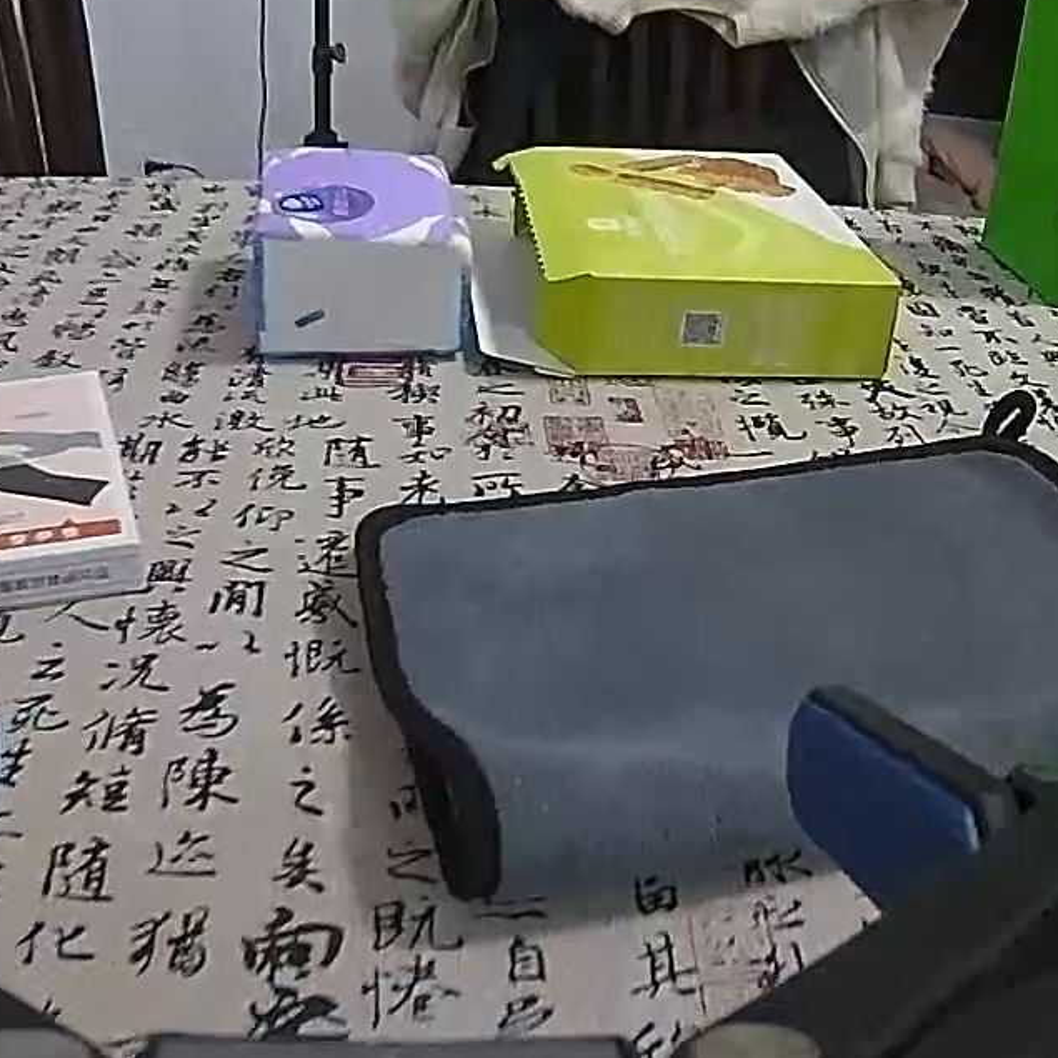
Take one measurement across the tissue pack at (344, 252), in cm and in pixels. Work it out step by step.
Actual size ≈ 9.8 cm
Edges: (250, 252), (467, 252)
Size in pixels = 467 - 250 = 217 px
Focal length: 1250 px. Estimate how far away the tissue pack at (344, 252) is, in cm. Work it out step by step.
Depth = focal length × actual size / size in pixels = 1250 × 9.8 / 217 = 56.5 cm
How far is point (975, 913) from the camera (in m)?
0.07
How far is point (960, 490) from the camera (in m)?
0.46
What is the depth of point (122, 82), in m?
1.50
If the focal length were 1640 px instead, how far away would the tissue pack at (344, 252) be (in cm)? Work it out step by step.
Depth = focal length × actual size / size in pixels = 1640 × 9.8 / 217 = 74.1 cm
